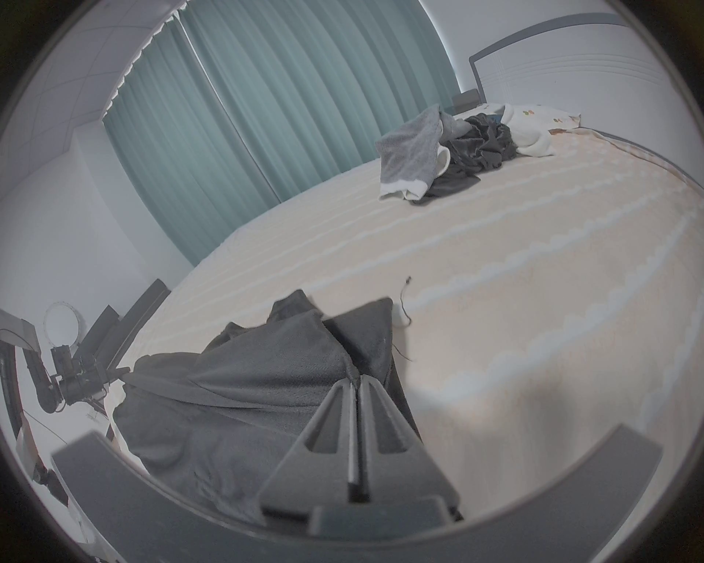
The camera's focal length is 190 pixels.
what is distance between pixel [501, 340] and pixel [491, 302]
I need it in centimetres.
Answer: Approximately 3 centimetres
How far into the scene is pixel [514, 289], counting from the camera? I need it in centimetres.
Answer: Approximately 12 centimetres
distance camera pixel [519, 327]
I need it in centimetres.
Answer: Approximately 10 centimetres
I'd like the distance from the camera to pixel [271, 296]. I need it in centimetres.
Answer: Approximately 26 centimetres
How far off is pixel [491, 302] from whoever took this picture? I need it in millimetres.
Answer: Approximately 119 millimetres
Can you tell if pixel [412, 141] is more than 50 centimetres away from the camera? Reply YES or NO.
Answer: NO
